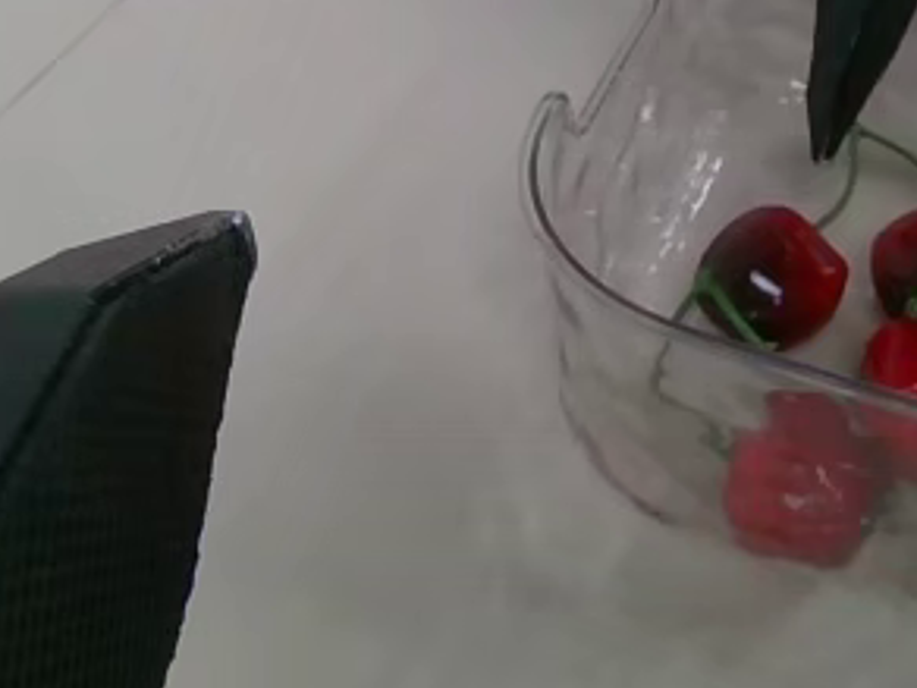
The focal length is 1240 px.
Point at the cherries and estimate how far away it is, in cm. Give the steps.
Position in the image: (777, 271)
Edge pixels: (716, 240), (827, 323)
Span in pixels = √((827 - 716)² + (323 - 240)²) = 139 px
Real span ≈ 2.9 cm
Depth = focal length × real span / span in pixels = 1240 × 2.9 / 139 = 25.9 cm
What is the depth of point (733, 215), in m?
0.296
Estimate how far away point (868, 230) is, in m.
0.293
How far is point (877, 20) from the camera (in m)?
0.267
